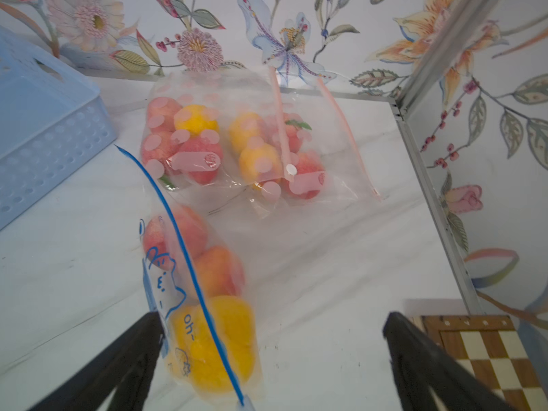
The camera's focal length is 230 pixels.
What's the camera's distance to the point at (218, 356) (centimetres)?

I'd say 16.9 centimetres.

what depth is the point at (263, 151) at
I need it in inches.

Estimated at 12.5 inches.

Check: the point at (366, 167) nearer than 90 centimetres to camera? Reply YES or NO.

YES

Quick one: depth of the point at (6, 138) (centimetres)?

34.7 centimetres from the camera.

